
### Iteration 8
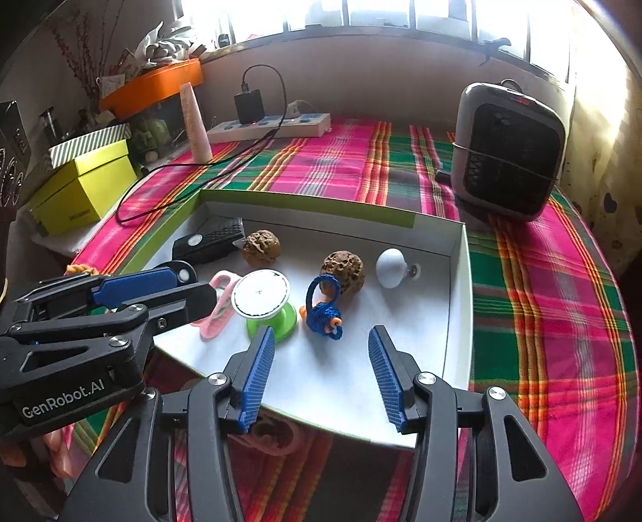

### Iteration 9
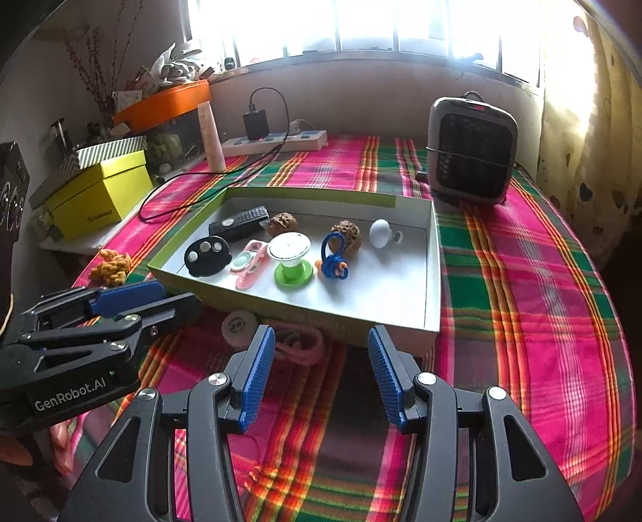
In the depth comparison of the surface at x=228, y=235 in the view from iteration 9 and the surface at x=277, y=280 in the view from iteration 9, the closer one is the surface at x=277, y=280 in the view from iteration 9.
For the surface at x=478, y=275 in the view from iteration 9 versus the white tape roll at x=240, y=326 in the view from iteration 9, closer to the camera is the white tape roll at x=240, y=326 in the view from iteration 9.
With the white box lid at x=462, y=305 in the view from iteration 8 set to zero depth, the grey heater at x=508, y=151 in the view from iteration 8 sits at 3.2 cm.
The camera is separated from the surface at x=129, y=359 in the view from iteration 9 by 6.5 cm.
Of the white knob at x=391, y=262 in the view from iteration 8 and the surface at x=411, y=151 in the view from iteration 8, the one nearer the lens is the white knob at x=391, y=262 in the view from iteration 8.
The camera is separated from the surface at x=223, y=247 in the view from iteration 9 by 22.4 cm.
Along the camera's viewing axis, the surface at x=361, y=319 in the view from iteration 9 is 13.5 cm out.
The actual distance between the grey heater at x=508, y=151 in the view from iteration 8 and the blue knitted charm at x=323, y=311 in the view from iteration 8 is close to 21.6 cm.
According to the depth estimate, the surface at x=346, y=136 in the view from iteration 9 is 51.7 cm from the camera.
